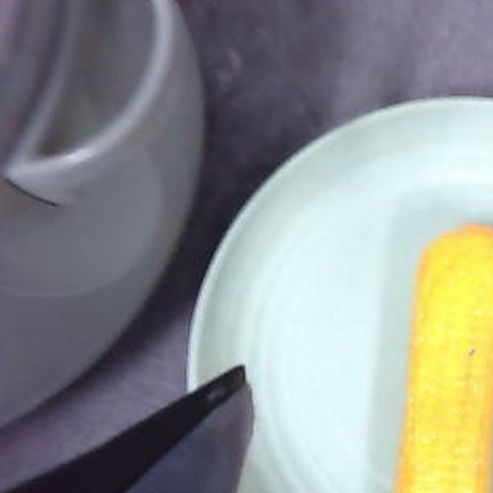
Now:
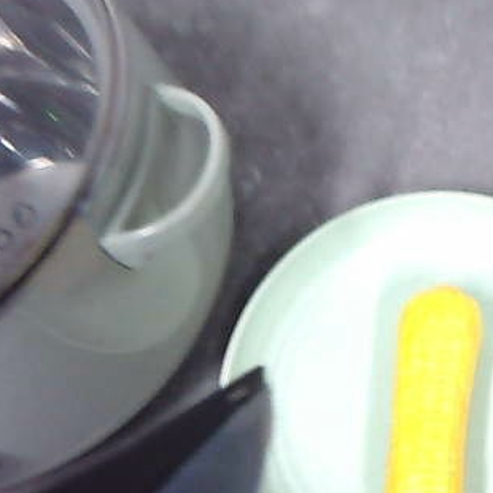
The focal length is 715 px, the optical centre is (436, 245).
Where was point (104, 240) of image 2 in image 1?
[11, 170]
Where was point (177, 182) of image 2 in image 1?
[115, 83]
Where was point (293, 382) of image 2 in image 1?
[282, 333]
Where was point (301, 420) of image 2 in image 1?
[292, 380]
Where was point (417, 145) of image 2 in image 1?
[442, 30]
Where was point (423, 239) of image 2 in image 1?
[448, 158]
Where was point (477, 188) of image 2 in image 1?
out of view
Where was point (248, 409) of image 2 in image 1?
on the gripper
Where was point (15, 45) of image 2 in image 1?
out of view
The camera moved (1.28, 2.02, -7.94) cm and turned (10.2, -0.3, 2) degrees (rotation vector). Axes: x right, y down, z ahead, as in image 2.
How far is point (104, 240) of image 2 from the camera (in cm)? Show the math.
Match in image 1: (11, 170)
Lens distortion: small
With the camera's turn undone = (11, 170) rotated by (-10.2, 0.3, -2) degrees = (16, 312)
Disparity in x = 16 − 104 = -88 px
Pixels from centre = 16 − 436 = -420 px
Depth = (focal length × move right − pixels from centre × move ahead) ÷ disparity = (715 × 1.28 − (-420) × (-7.94)) ÷ (-88) = (915.2 − 3334.8) ÷ (-88) = -2419.6 ÷ (-88) = 27.5 cm
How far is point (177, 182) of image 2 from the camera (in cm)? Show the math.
Match in image 1: (115, 83)
Lens distortion: small
With the camera's turn undone = (115, 83) rotated by (-10.2, 0.3, -2) degrees = (123, 224)
Disparity in x = 123 − 177 = -54 px
Pixels from centre = 123 − 436 = -313 px
Depth = (focal length × move right − pixels from centre × move ahead) ÷ disparity = (715 × 1.28 − (-313) × (-7.94)) ÷ (-54) = (915.2 − 2485.22) ÷ (-54) = -1570.02 ÷ (-54) = 29.1 cm
